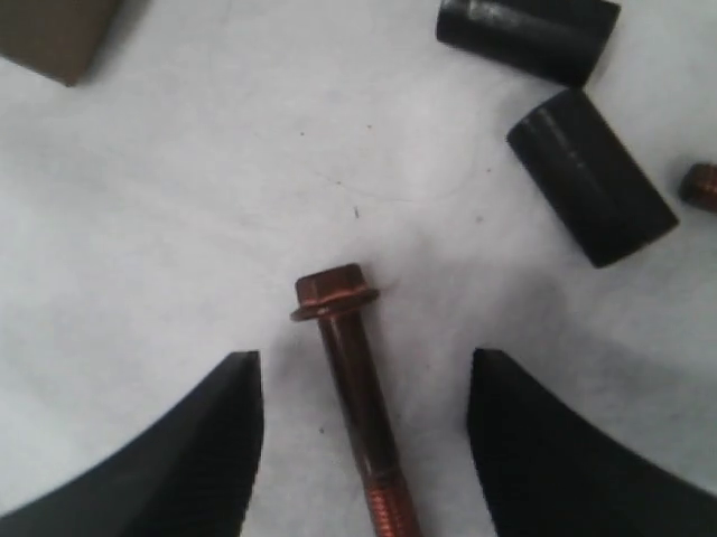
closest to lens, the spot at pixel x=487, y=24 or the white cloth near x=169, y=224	the spot at pixel x=487, y=24
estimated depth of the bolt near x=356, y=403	11.2 cm
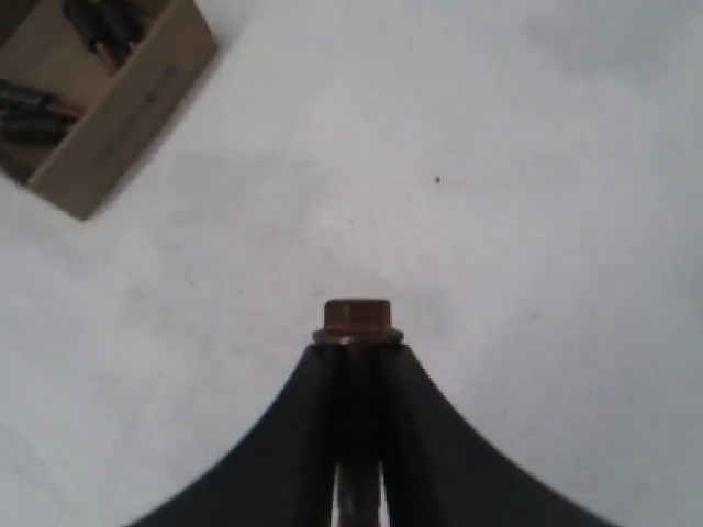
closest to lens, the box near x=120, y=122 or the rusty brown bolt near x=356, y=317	the rusty brown bolt
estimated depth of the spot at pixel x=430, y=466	7.1 cm
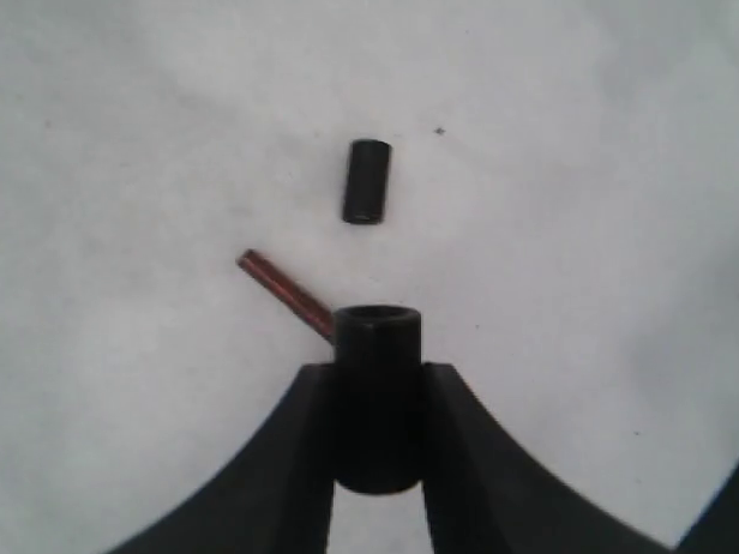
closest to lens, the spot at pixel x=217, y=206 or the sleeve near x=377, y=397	the sleeve near x=377, y=397
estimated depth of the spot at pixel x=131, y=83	22.5 cm
